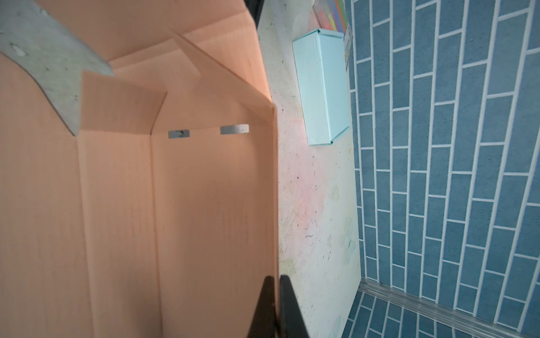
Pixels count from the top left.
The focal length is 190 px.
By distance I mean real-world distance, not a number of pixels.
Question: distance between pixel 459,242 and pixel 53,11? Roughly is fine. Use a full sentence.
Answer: Measured in 3D, the distance from pixel 459,242 to pixel 53,11 is 78 centimetres.

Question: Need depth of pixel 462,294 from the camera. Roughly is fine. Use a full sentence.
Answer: Relative to the camera, pixel 462,294 sits at a depth of 55 centimetres.

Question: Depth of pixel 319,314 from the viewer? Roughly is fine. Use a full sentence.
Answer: In this image, the depth of pixel 319,314 is roughly 41 centimetres.

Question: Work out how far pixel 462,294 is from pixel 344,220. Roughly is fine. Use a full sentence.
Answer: The Euclidean distance from pixel 462,294 to pixel 344,220 measures 42 centimetres.

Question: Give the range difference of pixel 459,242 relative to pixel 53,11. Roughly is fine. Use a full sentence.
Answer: The range offset of pixel 459,242 beyond pixel 53,11 is 41 centimetres.

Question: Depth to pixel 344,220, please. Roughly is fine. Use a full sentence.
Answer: From the viewpoint of this photo, pixel 344,220 is 51 centimetres away.

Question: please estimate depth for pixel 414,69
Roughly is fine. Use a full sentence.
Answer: From the viewpoint of this photo, pixel 414,69 is 44 centimetres away.

